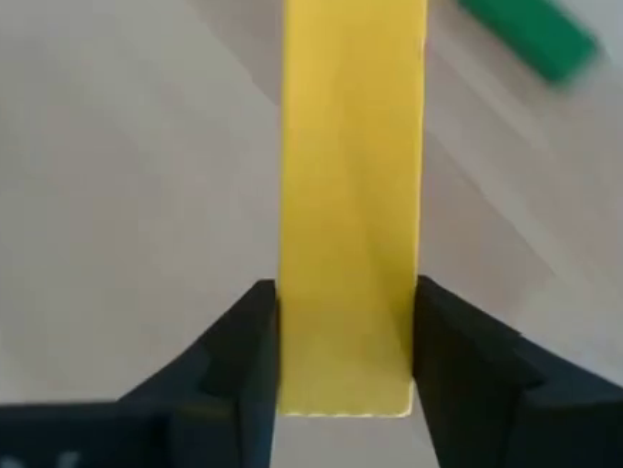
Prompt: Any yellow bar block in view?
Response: Yes.

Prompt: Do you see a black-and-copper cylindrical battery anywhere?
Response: No.

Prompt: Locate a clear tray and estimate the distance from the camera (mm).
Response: There isn't a clear tray in this view.

